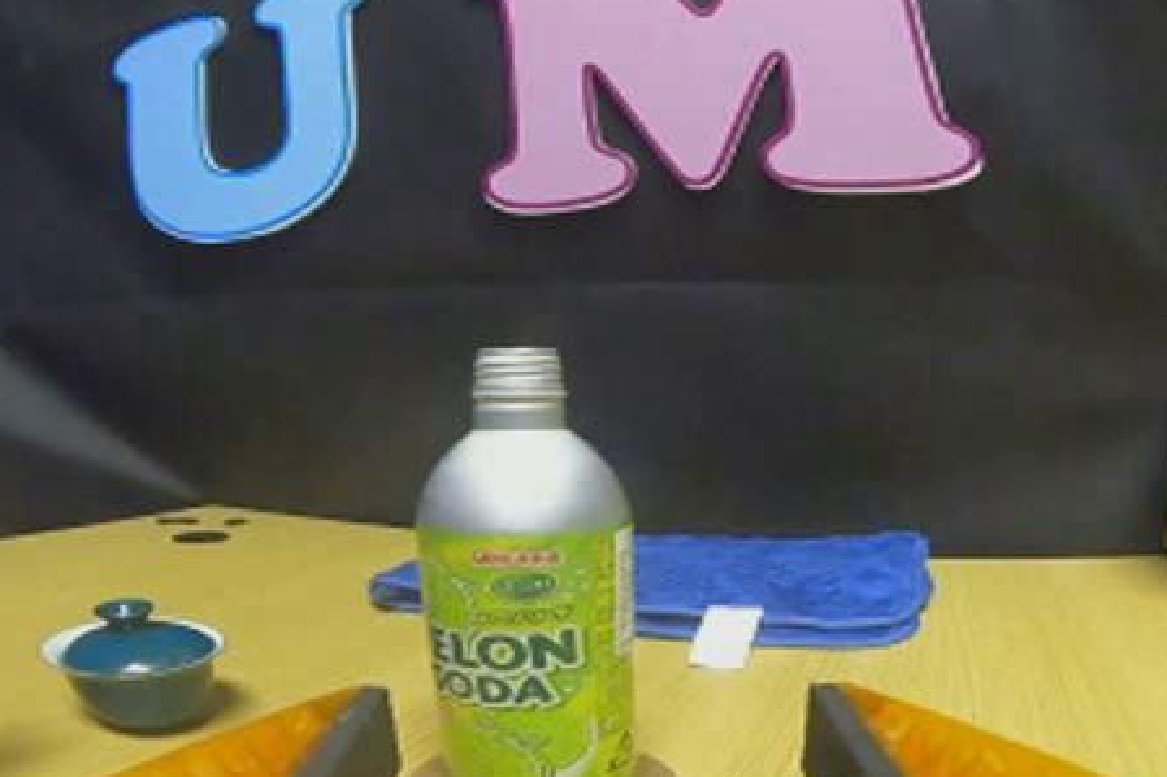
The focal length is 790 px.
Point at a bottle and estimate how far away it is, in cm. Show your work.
Location: (523, 523)
Endpoints: (422, 588), (630, 585)
Apparent span = √((630 - 422)² + (588 - 585)²) = 208 px
Actual span ≈ 6.3 cm
Depth = focal length × actual span / apparent span = 790 × 6.3 / 208 = 23.9 cm
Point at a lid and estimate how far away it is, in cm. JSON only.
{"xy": [141, 645], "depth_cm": 30.8}
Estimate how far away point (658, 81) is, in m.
0.513
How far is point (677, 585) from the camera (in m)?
0.468
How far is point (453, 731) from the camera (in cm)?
23.8
